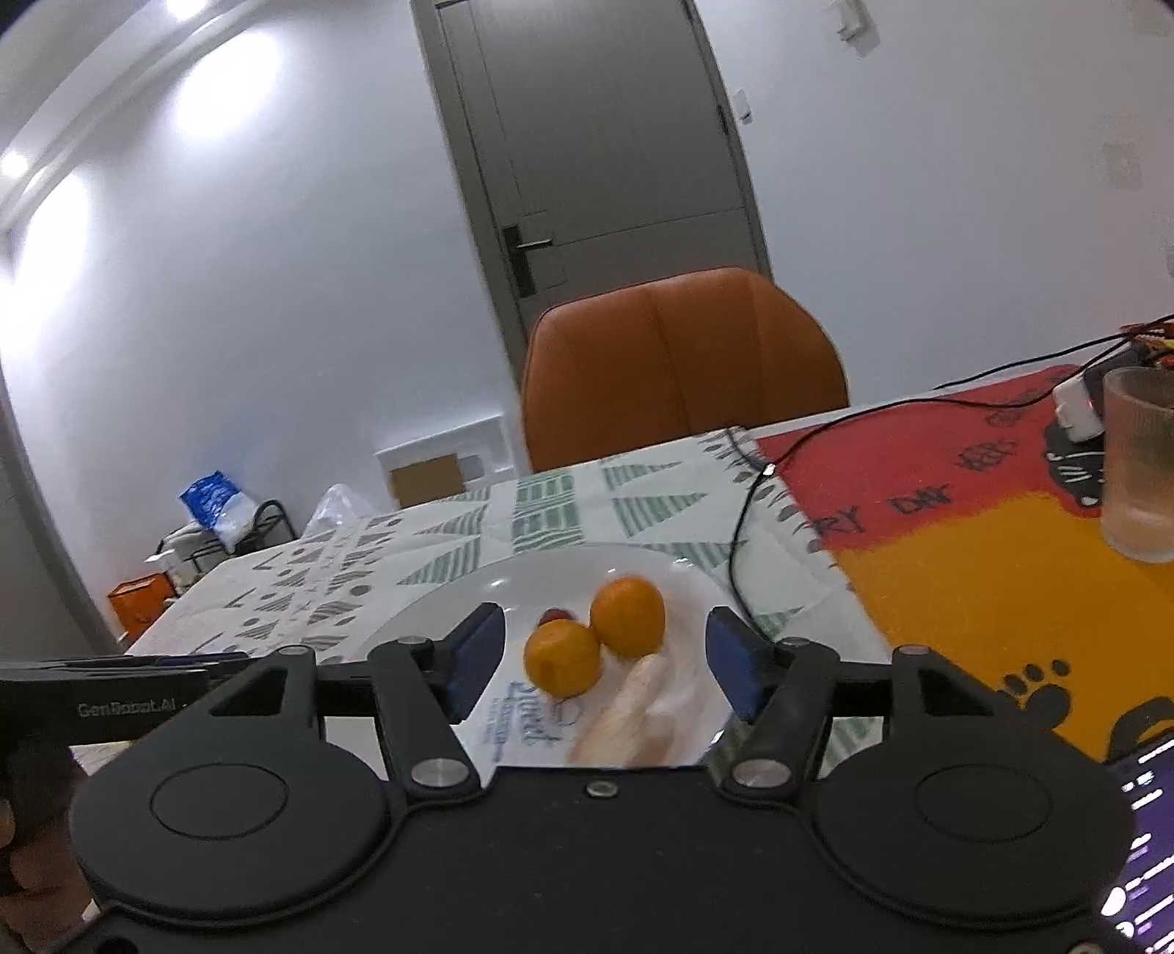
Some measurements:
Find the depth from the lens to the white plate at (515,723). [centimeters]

24.8 centimeters

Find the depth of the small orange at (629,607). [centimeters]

25.6 centimeters

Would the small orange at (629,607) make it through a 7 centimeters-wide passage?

Yes

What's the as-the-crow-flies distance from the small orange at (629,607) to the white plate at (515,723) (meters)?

0.081 meters

